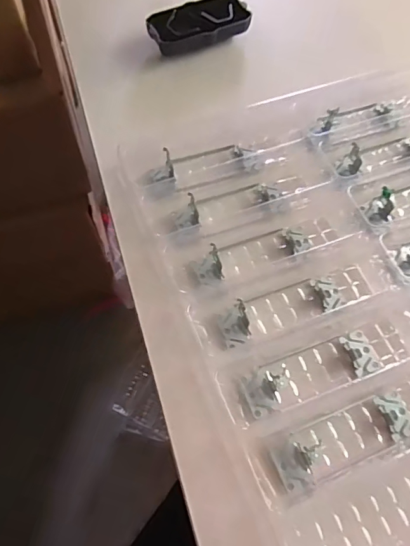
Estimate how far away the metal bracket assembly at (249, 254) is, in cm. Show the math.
Endpoints: (188, 273), (303, 233)
True size ~ 10.1 cm
Size in the image = sqrt((303 - 188)**2 + (273 - 233)**2) = 122 px
Focal length ~ 430 px
Depth = focal length * true size / size in the image = 430 * 10.1 / 122 = 35.6 cm
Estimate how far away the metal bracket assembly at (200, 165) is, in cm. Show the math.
Endpoints: (141, 178), (259, 161)
True size ~ 11.0 cm
Size in the image = sqrt((259 - 141)**2 + (178 - 161)**2) = 119 px
Depth = focal length * true size / size in the image = 430 * 11.0 / 119 = 39.7 cm
